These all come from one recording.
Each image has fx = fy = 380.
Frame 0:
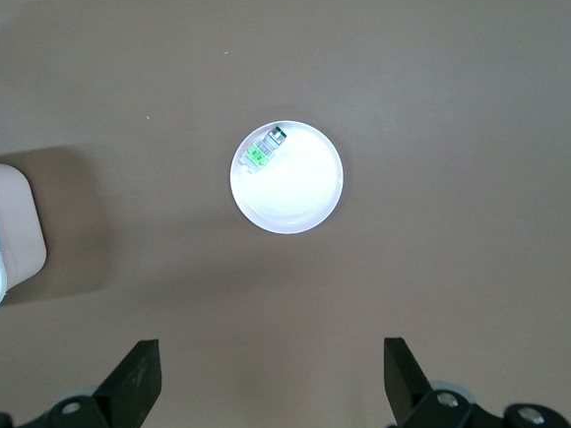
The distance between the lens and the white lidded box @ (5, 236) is 0.557 m.
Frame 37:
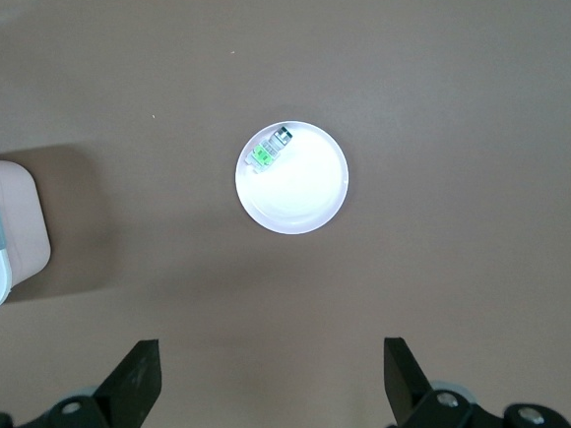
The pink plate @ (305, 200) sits 0.642 m from the camera.
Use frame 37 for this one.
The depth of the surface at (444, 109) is 0.612 m.
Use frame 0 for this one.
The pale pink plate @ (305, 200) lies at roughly 0.641 m from the camera.
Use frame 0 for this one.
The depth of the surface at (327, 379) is 0.691 m.
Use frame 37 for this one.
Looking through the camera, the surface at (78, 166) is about 0.653 m away.
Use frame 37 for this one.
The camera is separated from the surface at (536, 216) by 0.630 m.
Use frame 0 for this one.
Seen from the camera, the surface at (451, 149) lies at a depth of 0.621 m.
